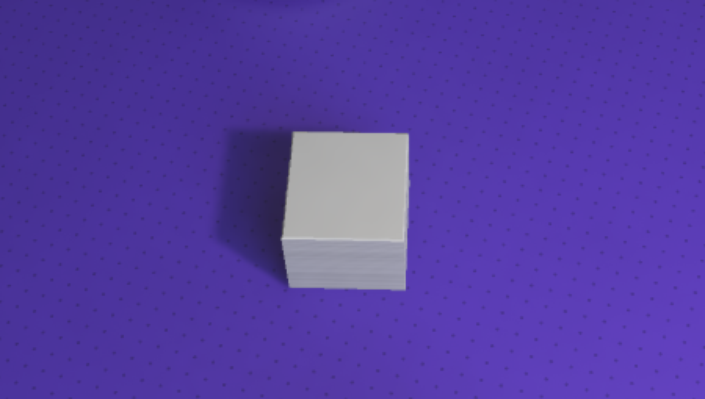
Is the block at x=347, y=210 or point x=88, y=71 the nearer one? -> block at x=347, y=210
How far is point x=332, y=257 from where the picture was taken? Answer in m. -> 0.581
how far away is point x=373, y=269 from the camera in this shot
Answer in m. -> 0.588
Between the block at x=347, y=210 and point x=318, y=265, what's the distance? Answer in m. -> 0.030
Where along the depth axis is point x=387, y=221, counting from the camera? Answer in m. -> 0.573
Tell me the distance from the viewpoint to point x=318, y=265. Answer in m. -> 0.587
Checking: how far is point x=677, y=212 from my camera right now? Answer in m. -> 0.620
